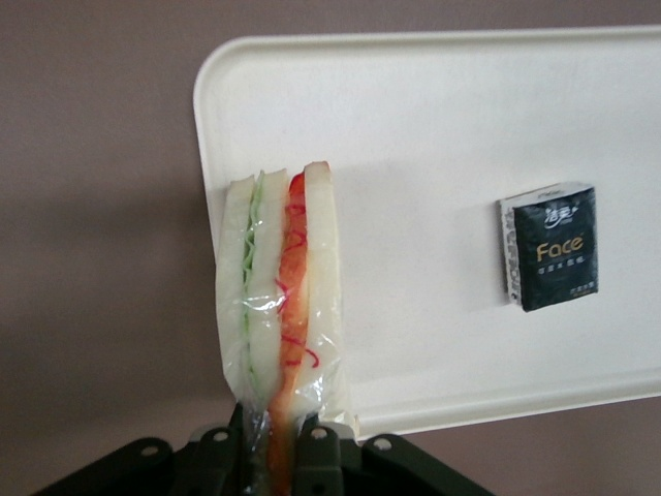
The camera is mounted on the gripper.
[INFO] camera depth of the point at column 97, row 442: 27.9 cm
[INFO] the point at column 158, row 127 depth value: 23.0 cm
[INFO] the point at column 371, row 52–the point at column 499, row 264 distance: 16.3 cm
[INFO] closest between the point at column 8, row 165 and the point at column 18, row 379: the point at column 8, row 165
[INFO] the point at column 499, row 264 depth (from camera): 28.0 cm
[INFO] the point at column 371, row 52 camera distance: 23.2 cm
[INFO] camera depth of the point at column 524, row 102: 25.1 cm
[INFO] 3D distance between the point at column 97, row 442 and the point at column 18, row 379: 6.7 cm
